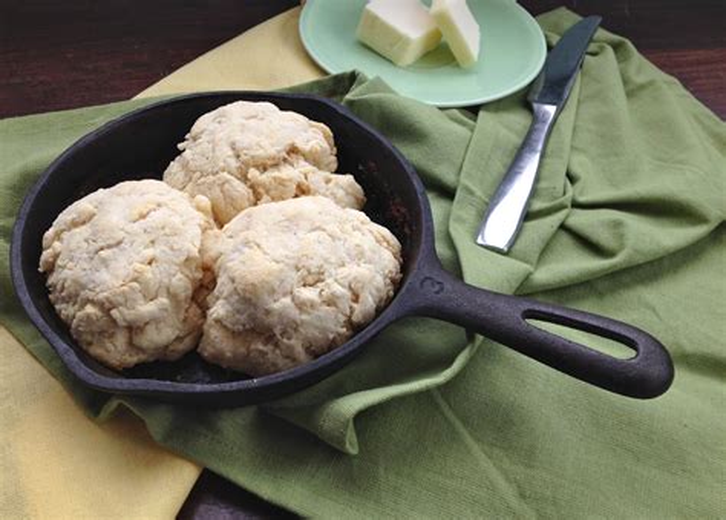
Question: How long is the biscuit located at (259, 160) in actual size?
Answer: 2.9 inches

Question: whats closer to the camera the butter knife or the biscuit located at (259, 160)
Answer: the biscuit

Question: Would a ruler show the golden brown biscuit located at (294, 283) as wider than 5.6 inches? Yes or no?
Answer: no

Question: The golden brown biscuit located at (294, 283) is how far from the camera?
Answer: 16.3 inches

